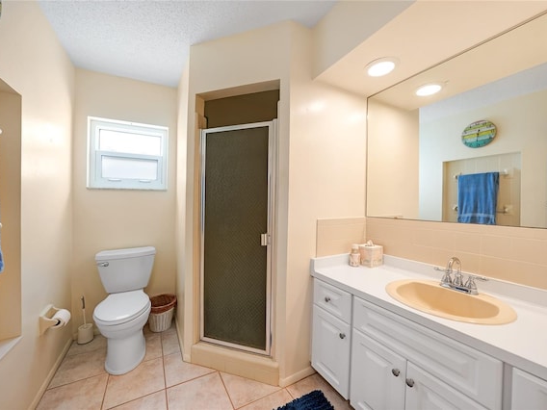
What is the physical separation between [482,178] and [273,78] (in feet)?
4.59

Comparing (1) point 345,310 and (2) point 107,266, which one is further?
(2) point 107,266

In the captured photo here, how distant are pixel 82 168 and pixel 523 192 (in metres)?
3.12

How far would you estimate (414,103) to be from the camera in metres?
1.59

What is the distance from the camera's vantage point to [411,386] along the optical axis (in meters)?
0.97

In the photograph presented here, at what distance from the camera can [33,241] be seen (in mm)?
1332

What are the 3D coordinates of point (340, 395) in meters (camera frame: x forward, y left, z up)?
(1.44, -0.43, -1.24)

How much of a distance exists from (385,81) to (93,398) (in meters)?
2.83

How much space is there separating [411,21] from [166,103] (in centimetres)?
215

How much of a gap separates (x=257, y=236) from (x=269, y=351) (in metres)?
0.83

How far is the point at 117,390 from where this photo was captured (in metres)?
1.44

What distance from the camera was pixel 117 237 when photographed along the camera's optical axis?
6.88ft

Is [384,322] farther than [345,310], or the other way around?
[345,310]

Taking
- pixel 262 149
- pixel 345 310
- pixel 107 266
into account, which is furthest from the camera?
pixel 107 266

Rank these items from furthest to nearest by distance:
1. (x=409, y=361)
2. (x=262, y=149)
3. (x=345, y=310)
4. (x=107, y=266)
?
1. (x=107, y=266)
2. (x=262, y=149)
3. (x=345, y=310)
4. (x=409, y=361)

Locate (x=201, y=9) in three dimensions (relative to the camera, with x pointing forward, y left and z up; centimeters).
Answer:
(136, 44, 121)

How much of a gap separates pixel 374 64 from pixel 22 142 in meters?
2.10

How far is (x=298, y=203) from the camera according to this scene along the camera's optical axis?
149 centimetres

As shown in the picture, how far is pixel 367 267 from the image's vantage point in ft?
5.25

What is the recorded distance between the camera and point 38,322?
137cm

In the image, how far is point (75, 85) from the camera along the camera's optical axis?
1.95 metres

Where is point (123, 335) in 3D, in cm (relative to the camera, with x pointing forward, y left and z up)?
(158, 108, -94)

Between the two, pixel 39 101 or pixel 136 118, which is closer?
pixel 39 101
